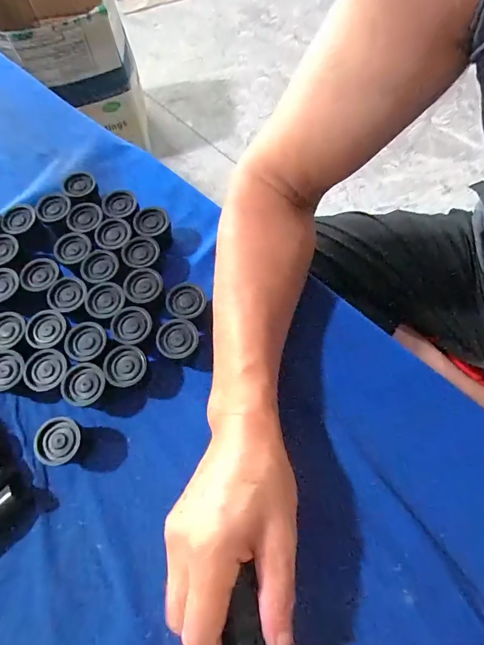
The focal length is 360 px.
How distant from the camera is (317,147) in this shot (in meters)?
0.27

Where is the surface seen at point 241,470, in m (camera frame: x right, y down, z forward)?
(-0.002, 0.093, 0.224)

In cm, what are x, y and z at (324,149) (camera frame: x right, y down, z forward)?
(5.7, -12.5, 27.0)

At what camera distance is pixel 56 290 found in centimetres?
31.9

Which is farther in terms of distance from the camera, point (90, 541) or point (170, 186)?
point (170, 186)

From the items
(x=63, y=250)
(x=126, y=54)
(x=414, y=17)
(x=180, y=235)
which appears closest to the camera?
(x=414, y=17)

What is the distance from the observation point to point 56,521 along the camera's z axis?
0.896 feet

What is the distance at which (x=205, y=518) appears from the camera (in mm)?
204

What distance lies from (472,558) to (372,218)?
0.40 metres

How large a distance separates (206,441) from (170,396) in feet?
0.16

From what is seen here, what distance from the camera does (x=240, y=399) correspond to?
0.847 ft

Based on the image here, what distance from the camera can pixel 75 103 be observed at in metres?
1.04

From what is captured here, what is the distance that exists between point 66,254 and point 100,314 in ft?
0.24

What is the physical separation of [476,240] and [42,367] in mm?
520

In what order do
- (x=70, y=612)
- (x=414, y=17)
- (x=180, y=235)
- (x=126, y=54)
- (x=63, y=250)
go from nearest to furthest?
(x=414, y=17)
(x=70, y=612)
(x=63, y=250)
(x=180, y=235)
(x=126, y=54)

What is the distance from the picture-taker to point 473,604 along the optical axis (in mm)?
257

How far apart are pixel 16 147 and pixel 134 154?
145mm

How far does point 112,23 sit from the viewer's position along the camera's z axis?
3.277ft

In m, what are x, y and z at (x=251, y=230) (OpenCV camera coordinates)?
(0.005, -0.075, 0.300)

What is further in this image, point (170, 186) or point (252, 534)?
point (170, 186)

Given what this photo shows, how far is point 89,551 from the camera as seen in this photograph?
10.60 inches

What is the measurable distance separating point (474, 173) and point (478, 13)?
4.562 ft

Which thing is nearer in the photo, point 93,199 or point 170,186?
point 93,199
